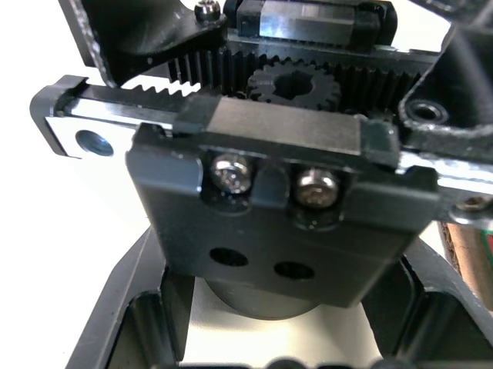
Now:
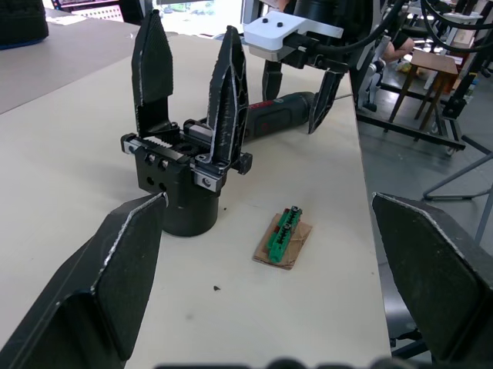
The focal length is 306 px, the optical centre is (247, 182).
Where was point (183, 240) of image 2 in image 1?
[292, 326]
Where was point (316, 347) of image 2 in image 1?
out of view
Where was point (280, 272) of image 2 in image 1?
out of view
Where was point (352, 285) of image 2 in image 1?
out of view
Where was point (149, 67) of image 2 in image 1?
out of view
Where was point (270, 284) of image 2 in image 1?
out of view
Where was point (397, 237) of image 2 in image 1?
on the gripper
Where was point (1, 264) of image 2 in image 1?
out of view
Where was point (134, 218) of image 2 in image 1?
on the gripper
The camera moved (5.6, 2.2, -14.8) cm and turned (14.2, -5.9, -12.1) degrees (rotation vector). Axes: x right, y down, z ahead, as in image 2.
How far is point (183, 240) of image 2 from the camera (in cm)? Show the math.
Match in image 1: (292, 326)
Lens distortion: small
Corrected for the turn = (292, 326) rotated by (-14.2, 5.9, 12.1) degrees = (289, 448)
Shift in y = 448 − 240 = 208 px
Pixels from centre = 448 − 182 = 266 px
Depth = (focal length × move down − pixels from centre × move ahead) ÷ shift = (306 × 2.2 − 266 × (-14.8)) ÷ 208 = (673.2 − (-3936.8)) ÷ 208 = 4610 ÷ 208 = 22.2 cm
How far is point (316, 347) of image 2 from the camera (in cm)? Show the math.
Match in image 1: out of view, so can't triangulate
Estimated depth ≈ 16.7 cm
